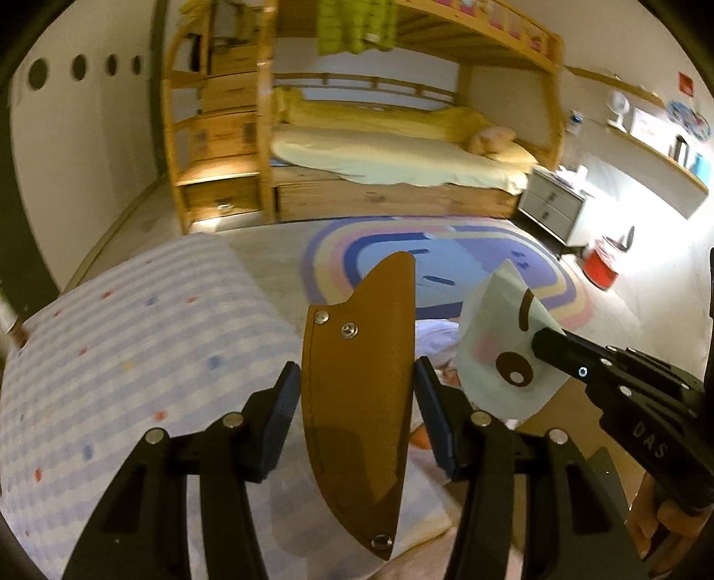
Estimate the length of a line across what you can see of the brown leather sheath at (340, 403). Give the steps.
Physical size ≈ 4.5 cm
Edge pixels: (300, 402), (412, 406)
Apparent size = sqrt((412 - 300)^2 + (406 - 402)^2) = 112 px
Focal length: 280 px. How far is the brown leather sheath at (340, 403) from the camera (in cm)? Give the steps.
Depth = focal length * physical size / apparent size = 280 * 4.5 / 112 = 11.2 cm
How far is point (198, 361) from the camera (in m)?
0.212
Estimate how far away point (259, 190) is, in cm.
125.7
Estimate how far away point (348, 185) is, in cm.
121.7
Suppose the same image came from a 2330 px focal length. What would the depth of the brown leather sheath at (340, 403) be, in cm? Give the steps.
Depth = focal length * physical size / apparent size = 2330 * 4.5 / 112 = 93.6 cm
